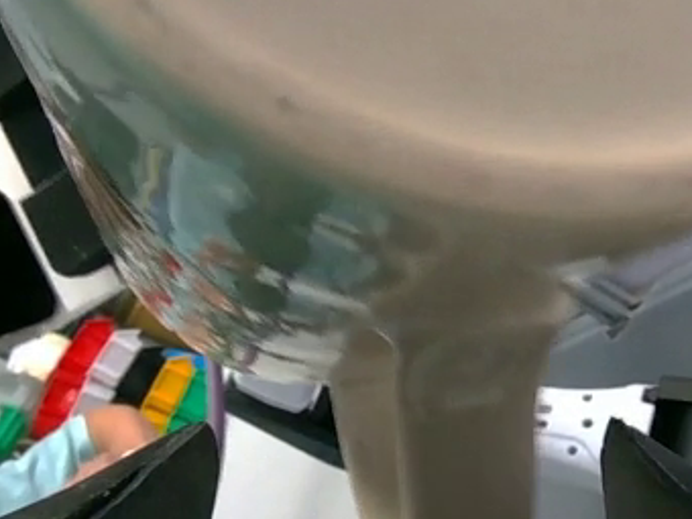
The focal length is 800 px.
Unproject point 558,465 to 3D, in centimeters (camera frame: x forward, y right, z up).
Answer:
(45.7, 12.6, -12.2)

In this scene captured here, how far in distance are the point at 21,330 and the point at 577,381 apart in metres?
0.692

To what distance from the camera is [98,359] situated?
85.25 inches

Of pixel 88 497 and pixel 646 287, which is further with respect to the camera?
pixel 646 287

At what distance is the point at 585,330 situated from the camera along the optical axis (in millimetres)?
857

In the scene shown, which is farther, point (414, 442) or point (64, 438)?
point (64, 438)

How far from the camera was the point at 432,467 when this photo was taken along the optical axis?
9.5 centimetres

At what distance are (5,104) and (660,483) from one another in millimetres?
172

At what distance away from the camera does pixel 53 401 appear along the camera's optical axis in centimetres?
211.6

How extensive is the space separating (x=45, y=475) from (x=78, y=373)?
1020 mm

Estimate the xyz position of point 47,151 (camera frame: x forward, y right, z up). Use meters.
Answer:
(0.203, -0.071, 0.025)

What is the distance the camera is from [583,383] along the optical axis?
81.5 centimetres

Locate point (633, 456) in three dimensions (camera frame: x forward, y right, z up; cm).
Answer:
(11.8, 4.5, -3.0)

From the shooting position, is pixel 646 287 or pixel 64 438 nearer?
pixel 646 287

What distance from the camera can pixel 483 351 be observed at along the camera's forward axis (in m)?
0.080

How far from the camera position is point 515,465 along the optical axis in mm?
96

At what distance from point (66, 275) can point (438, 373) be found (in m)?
0.152

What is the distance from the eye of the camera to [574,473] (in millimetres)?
452

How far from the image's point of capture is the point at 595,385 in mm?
784

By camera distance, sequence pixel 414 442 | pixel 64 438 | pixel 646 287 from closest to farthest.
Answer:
1. pixel 414 442
2. pixel 646 287
3. pixel 64 438

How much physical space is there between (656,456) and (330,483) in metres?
1.352

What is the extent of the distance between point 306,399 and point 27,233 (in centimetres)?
32.9

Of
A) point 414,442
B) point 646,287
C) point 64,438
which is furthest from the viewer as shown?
point 64,438
